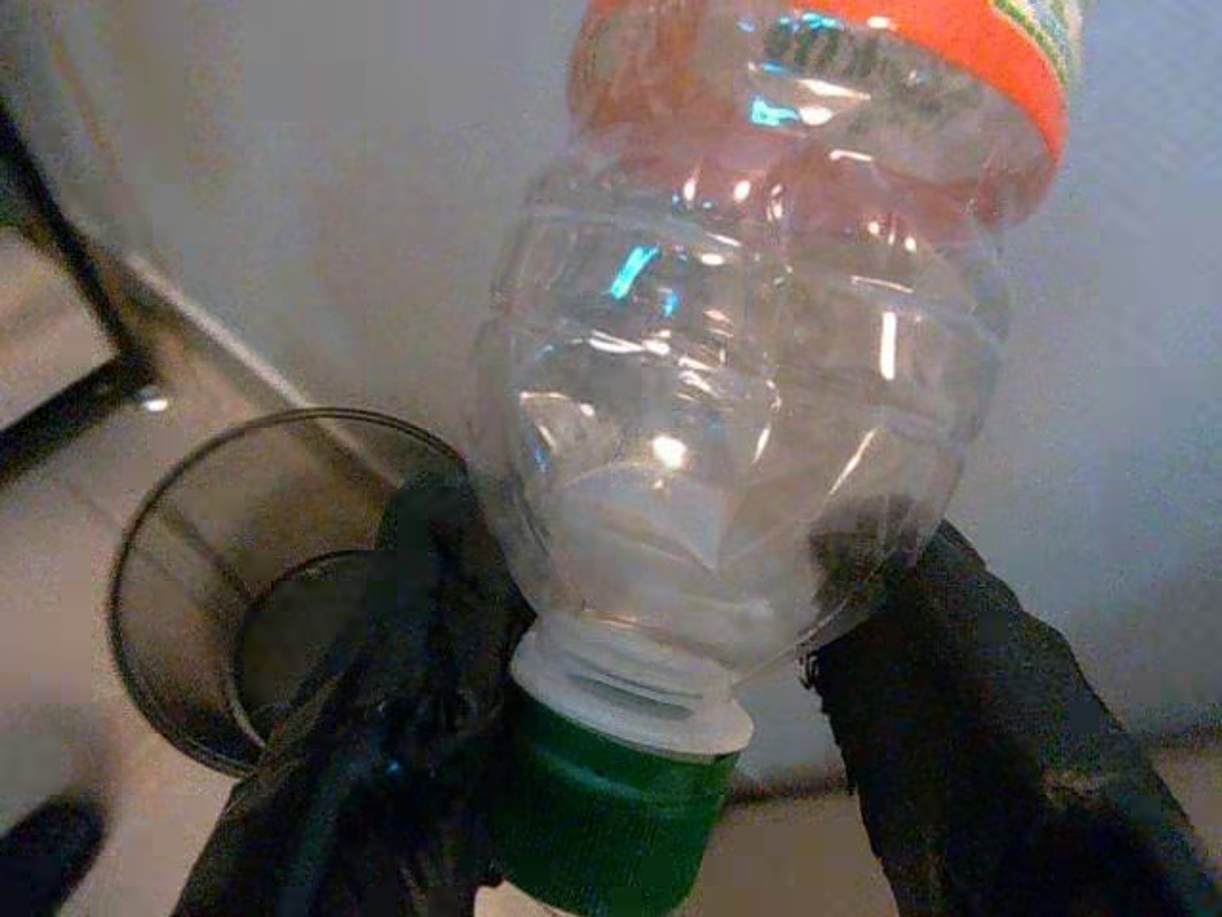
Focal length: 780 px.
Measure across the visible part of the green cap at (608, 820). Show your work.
Actual size ≈ 2.1 cm
Opposite edges: (505, 790), (703, 848)
Size in the image = √((703 - 505)² + (848 - 790)²) = 206 px
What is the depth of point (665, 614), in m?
0.070
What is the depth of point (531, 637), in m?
0.073
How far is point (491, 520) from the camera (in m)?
0.077
